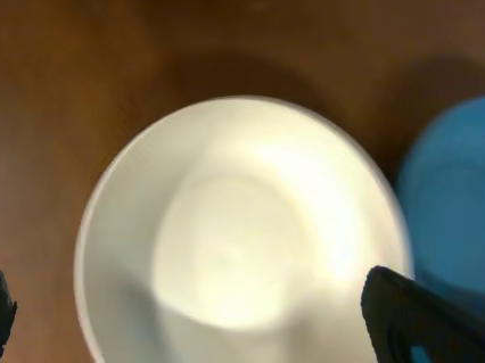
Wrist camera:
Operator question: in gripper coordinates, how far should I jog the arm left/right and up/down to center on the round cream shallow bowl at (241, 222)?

right: 37 millimetres, down: 86 millimetres

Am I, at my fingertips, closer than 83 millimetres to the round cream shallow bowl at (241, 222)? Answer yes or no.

no

